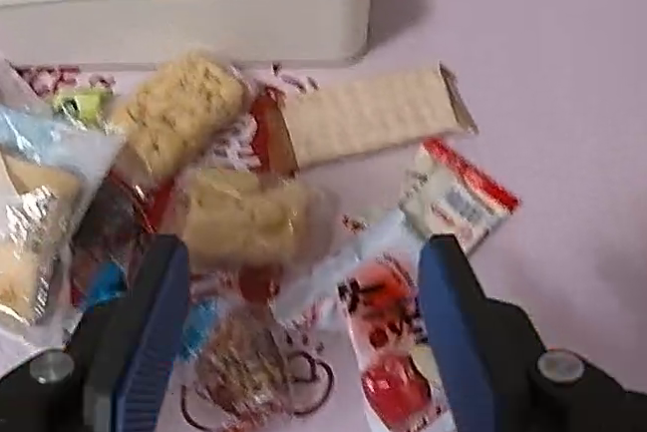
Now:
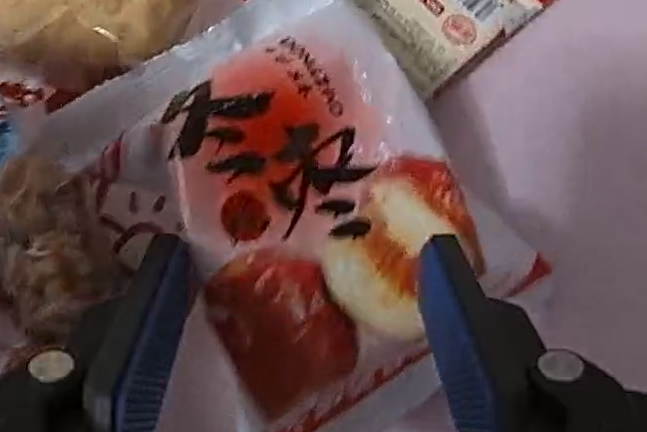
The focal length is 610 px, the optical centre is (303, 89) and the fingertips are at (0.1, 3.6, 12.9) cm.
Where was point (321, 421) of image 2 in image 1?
out of view
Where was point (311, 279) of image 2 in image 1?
[407, 363]
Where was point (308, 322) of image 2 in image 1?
[407, 382]
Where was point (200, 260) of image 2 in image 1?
[362, 362]
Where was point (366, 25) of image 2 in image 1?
[418, 239]
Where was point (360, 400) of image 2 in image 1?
[432, 422]
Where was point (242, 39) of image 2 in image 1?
[359, 255]
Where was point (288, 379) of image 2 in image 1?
[399, 408]
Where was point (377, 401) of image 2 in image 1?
[438, 424]
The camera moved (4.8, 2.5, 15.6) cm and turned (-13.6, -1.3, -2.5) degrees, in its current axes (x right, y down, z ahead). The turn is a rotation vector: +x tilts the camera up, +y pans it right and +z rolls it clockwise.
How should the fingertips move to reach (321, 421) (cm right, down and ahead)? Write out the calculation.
Match in image 1: out of view, so can't triangulate
Depth by eye: about 12.3 cm
Right of the camera: about 0.4 cm
Down from the camera: about 7.5 cm
From the fingertips = (right, down, depth) - fingertips = (0.4, 7.5, 12.3) - (0.1, 3.6, 12.9) = (0.3, 3.9, -0.6) cm
Between the fingers? no
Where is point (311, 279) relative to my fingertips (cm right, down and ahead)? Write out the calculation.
Match in image 1: (407, 363)
Lens distortion: too large to triangulate
Depth by eye: about 12.4 cm
Right of the camera = (x - centre x) * depth / focal length = (311 - 303) * 12.4 / 610 = 0.2 cm
Down from the camera = (y - centre y) * depth / focal length = (279 - 89) * 12.4 / 610 = 3.9 cm
From the fingertips = (right, down, depth) - fingertips = (0.2, 3.9, 12.4) - (0.1, 3.6, 12.9) = (0.1, 0.3, -0.5) cm
Between the fingers? yes
